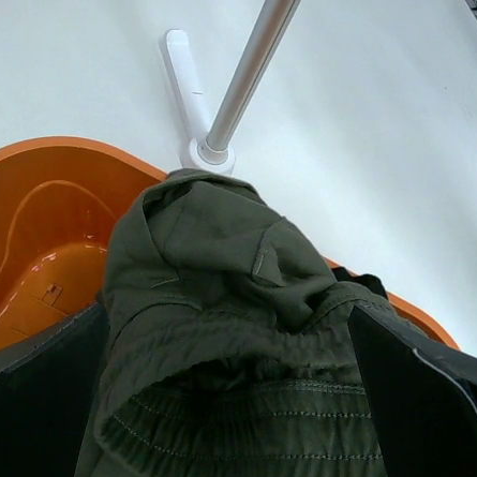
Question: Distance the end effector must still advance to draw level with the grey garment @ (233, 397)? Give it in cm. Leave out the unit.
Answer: 0.6

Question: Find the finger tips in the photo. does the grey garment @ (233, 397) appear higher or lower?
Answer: lower

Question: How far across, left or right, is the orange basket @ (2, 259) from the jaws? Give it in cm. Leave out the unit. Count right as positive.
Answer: -18.5

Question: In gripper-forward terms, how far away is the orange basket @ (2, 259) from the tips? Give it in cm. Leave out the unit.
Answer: 13.1

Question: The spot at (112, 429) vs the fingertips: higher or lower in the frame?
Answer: lower

